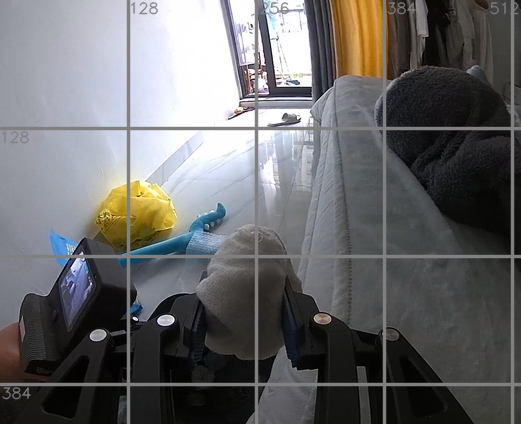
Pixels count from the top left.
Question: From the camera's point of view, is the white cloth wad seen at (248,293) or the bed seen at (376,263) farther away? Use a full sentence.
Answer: Ranking the bed seen at (376,263) and the white cloth wad seen at (248,293) by depth, the farther comes out as the bed.

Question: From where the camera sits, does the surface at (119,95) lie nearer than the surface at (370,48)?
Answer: Yes

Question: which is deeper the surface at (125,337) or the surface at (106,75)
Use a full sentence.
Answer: Between the surface at (125,337) and the surface at (106,75), the object deeper in the scene is the surface at (106,75).

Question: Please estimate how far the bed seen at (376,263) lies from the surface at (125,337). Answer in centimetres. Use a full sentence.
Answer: The vector from the bed seen at (376,263) to the surface at (125,337) has a length of 20.1 centimeters.

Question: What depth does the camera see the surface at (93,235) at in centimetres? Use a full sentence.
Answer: From where the picture was taken, the surface at (93,235) is about 78.8 centimeters away.

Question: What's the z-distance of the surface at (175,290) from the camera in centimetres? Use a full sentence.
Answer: The camera sees the surface at (175,290) at a depth of 69.1 centimeters.

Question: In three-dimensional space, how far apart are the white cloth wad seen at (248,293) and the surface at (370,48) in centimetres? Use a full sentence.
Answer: Measured point to point, the white cloth wad seen at (248,293) and the surface at (370,48) are 194.2 centimeters apart.

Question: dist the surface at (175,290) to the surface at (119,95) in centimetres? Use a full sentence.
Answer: The straight-line distance between the surface at (175,290) and the surface at (119,95) is 87.0 centimeters.

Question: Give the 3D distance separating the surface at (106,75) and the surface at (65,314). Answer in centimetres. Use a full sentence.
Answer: Measured in 3D, the distance from the surface at (106,75) to the surface at (65,314) is 103.3 centimeters.

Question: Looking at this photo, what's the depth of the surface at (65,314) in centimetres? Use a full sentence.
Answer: The distance from the camera to the surface at (65,314) is 10.7 centimeters.

